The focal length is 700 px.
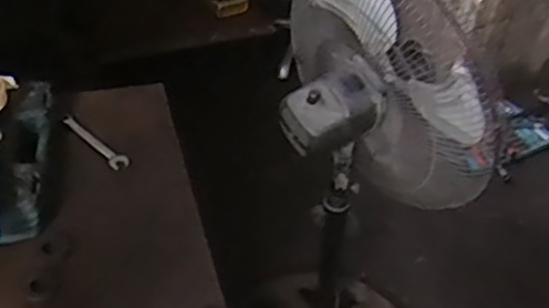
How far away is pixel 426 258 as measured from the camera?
2.038m

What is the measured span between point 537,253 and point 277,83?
1084 mm

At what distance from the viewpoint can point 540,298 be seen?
1.975 m

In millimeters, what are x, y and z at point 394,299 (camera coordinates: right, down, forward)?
(322, 390, 1891)

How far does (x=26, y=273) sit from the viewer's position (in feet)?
2.686

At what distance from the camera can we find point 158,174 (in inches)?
38.64

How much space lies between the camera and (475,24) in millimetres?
2435

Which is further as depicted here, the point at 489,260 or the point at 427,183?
the point at 489,260

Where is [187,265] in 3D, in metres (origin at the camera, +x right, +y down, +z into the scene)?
(-0.107, 0.137, 0.862)

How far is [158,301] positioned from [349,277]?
3.665ft

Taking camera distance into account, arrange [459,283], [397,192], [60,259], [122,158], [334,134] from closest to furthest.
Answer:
[60,259] → [122,158] → [334,134] → [397,192] → [459,283]

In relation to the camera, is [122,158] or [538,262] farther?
[538,262]

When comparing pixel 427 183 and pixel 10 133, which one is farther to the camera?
pixel 427 183

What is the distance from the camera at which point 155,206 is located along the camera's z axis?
930mm

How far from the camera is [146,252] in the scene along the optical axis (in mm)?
875

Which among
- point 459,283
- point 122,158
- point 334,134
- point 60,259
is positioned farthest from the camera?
point 459,283

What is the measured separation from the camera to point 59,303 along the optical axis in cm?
81.7

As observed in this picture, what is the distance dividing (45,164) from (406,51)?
0.598 metres

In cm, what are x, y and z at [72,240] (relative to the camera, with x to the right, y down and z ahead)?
(-25.1, 10.8, 87.0)

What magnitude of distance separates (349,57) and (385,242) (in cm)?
97.2

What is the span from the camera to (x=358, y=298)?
1851 millimetres

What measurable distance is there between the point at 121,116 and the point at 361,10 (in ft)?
1.446

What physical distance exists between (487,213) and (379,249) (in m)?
0.362
